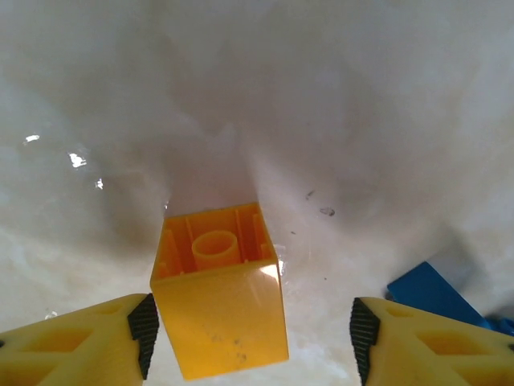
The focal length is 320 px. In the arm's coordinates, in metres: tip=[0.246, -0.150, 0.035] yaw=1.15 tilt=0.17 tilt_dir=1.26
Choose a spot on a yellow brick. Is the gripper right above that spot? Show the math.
Yellow brick: at (218, 289)
Where the gripper would land: (254, 311)
Gap right in the picture ≈ -0.010 m
Gap up in the picture ≈ 0.016 m
Picture right, in the arm's axes = (cos(yaw), sin(yaw)) = (cos(1.15), sin(1.15)) = (0.408, 0.913)
Picture up, in the arm's axes = (-sin(yaw), cos(yaw)) = (-0.913, 0.408)
Move = gap right × picture right + gap up × picture up = -0.010 × (0.408, 0.913) + 0.016 × (-0.913, 0.408) = (-0.019, -0.003) m
Goal = tip + move = (0.246, -0.150) + (-0.019, -0.003) = (0.227, -0.153) m
Distance to move = √((-0.019)² + (-0.003)²) = 0.019 m
Lined up (within 0.02 m)? 0.019 < 0.02, so yes
